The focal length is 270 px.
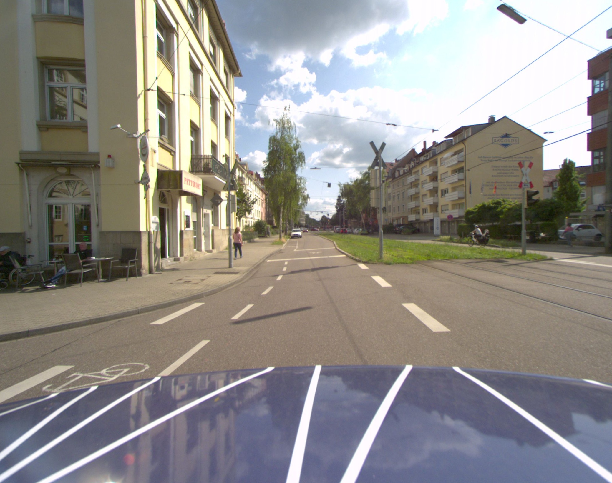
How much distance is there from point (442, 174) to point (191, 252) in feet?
151

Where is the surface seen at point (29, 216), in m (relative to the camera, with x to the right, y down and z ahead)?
(-9.04, -0.83, 9.24)

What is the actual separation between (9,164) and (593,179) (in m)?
47.9

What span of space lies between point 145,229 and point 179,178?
226 centimetres

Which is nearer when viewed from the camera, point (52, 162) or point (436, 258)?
point (52, 162)

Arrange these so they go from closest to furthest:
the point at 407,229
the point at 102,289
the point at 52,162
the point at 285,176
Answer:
the point at 102,289
the point at 52,162
the point at 285,176
the point at 407,229

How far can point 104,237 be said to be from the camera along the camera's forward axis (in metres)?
9.29

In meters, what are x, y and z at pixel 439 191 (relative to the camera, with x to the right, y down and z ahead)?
(24.47, -9.12, 47.48)

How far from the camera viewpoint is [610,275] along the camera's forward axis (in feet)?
25.5

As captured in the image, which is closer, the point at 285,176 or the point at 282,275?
the point at 282,275

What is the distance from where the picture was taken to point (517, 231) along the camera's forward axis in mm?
23427

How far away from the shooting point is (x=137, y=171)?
30.8 ft

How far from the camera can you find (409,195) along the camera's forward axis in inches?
2310

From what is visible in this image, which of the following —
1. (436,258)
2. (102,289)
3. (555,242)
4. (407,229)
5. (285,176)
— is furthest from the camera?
(407,229)

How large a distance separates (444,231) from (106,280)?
49.1 meters

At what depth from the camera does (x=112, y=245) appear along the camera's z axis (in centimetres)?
933

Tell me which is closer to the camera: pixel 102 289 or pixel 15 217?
pixel 102 289

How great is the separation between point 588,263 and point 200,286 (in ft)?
49.7

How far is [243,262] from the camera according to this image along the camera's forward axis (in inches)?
553

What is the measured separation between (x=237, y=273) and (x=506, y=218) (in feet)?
82.3

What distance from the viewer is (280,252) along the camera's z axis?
2008cm

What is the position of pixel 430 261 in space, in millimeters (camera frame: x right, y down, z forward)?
(5452, 860, 11451)

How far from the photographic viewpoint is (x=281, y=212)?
31313 millimetres
